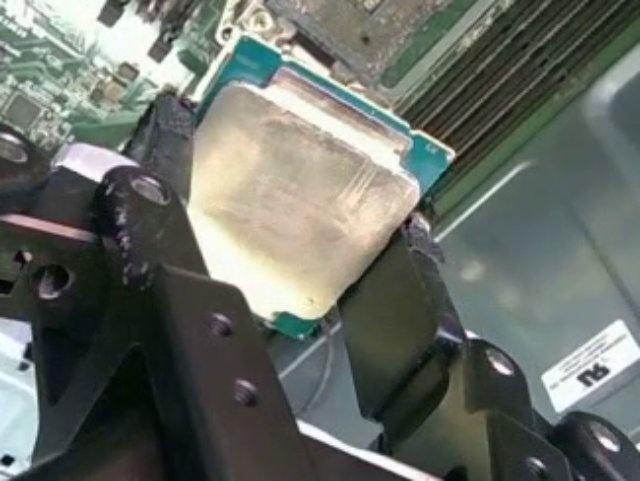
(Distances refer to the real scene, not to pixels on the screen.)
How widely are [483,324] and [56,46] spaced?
0.185 metres

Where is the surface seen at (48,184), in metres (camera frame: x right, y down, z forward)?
(-0.039, -0.008, 0.108)

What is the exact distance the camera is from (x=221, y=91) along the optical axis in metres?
0.131

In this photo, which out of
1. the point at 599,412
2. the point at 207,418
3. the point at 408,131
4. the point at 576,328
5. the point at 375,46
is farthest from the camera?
the point at 375,46

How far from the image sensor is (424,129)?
0.311 metres

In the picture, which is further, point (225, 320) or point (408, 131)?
point (408, 131)

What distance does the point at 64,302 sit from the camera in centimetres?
10.3

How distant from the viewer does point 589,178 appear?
0.284 metres

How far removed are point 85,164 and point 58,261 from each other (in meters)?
0.022

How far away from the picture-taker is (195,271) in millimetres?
97

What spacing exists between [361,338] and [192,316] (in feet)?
0.218

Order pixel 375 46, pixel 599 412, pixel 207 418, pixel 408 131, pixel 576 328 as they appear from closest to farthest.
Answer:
1. pixel 207 418
2. pixel 408 131
3. pixel 599 412
4. pixel 576 328
5. pixel 375 46

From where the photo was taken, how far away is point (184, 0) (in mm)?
273

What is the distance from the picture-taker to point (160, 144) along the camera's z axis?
5.07 inches

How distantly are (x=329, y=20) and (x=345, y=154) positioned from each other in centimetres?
15.5

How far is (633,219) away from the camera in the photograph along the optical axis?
0.258 meters

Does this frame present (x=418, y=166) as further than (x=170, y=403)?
Yes

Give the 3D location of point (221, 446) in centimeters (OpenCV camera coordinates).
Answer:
(-0.9, 1.8, 6.9)

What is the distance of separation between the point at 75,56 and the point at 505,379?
221 millimetres

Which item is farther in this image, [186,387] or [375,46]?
[375,46]

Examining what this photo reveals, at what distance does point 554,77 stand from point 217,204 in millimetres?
198

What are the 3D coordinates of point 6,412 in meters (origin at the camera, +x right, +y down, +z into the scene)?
(-0.114, 0.063, 0.272)

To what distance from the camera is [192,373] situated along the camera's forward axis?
76 mm
